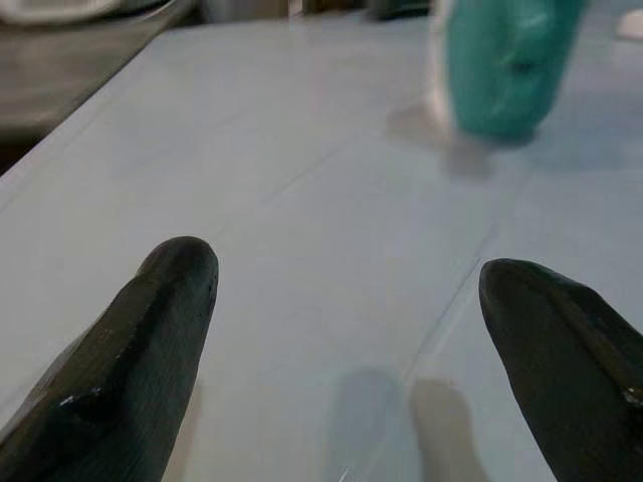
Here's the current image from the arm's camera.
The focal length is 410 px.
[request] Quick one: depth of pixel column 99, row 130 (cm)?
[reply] approx. 32.8cm
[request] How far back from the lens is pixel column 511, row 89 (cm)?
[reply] approx. 23.5cm
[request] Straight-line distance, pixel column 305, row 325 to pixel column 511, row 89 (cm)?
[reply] approx. 18.2cm
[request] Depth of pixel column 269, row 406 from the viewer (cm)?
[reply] approx. 13.3cm
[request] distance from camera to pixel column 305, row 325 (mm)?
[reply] approx. 158mm
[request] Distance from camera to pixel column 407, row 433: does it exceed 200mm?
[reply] no
